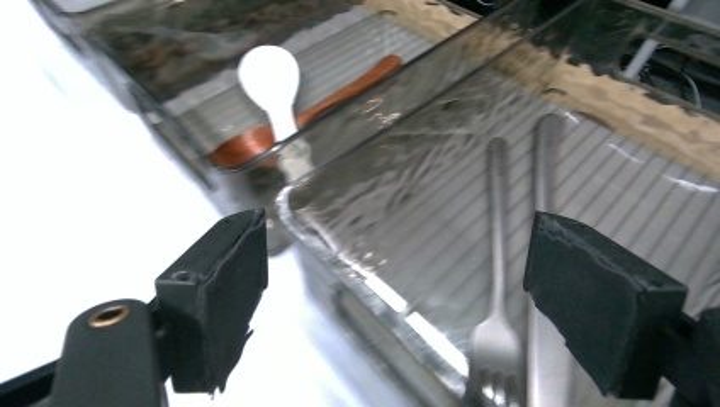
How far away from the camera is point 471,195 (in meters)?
0.232

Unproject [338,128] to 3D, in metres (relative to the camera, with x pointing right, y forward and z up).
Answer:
(-0.010, 0.177, 0.036)

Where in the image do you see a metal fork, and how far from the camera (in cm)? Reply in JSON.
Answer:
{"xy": [496, 338], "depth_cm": 18.2}

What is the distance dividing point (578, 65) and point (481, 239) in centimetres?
16.7

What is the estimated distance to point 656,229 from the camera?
0.718ft

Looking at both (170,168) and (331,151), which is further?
(170,168)

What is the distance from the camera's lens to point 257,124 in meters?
0.275

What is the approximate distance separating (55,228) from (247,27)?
19.6cm

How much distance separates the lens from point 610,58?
0.258 m

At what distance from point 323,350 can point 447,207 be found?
110mm

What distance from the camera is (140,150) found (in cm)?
26.1

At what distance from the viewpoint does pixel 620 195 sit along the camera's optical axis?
233 millimetres

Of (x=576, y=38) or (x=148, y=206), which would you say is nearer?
(x=148, y=206)

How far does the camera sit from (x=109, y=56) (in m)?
0.196

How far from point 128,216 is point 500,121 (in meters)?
0.258

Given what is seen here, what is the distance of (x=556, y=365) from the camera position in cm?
17.1

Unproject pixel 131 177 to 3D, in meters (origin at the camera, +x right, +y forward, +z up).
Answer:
(-0.153, 0.247, 0.018)

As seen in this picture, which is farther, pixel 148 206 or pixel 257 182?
pixel 148 206
